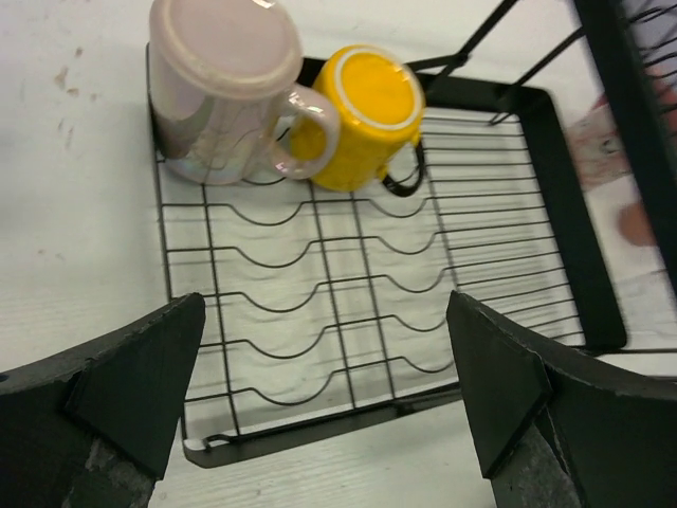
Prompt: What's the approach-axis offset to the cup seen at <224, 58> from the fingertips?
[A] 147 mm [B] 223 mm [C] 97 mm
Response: A

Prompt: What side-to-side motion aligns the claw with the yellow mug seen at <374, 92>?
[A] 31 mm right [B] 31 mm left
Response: A

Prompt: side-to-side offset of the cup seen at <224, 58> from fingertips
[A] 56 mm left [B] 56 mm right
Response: A

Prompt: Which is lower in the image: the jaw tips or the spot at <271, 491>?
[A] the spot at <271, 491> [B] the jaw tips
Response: A

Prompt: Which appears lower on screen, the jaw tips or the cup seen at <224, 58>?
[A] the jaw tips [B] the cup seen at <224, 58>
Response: A

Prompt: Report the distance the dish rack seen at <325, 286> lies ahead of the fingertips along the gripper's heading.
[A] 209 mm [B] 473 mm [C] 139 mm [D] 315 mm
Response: C

